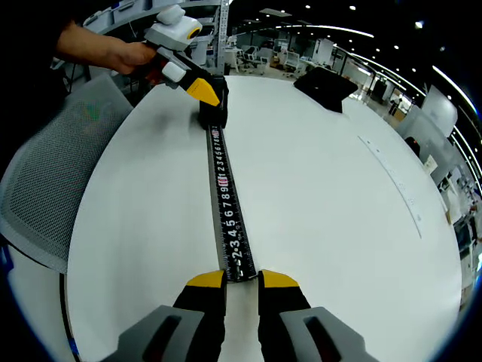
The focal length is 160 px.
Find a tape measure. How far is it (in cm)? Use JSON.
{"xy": [230, 231], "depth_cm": 13.7}
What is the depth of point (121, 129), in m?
0.245
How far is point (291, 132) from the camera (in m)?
0.266
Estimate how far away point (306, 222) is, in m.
0.163
